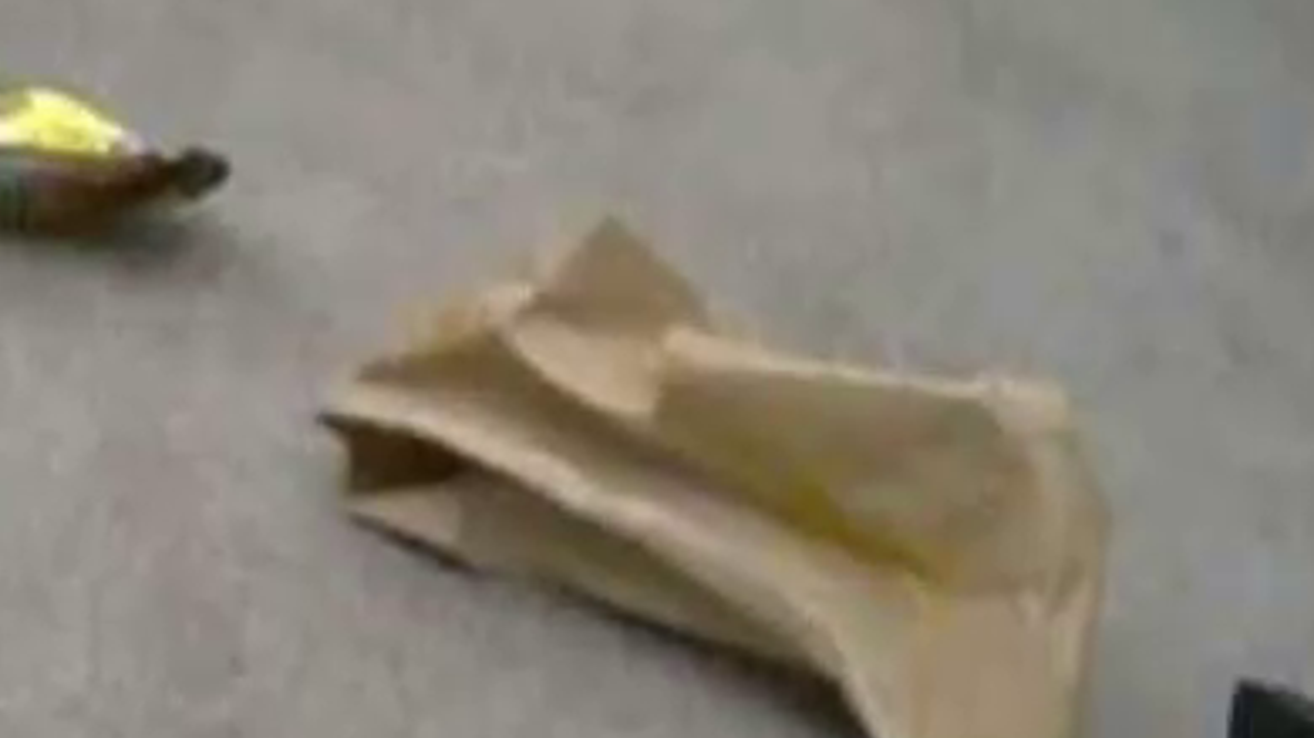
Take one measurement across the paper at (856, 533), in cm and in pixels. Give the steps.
Real size ≈ 15.8 cm
Edge pixels: (442, 309), (1091, 660)
Size in the image = √((1091 - 442)² + (660 - 309)²) = 738 px
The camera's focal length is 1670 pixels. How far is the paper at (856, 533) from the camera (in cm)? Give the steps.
Depth = focal length × real size / size in the image = 1670 × 15.8 / 738 = 35.8 cm
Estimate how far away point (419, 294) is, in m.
0.504
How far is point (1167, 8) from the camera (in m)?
0.731
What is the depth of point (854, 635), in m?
0.365
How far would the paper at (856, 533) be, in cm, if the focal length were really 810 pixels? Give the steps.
Depth = focal length × real size / size in the image = 810 × 15.8 / 738 = 17.3 cm
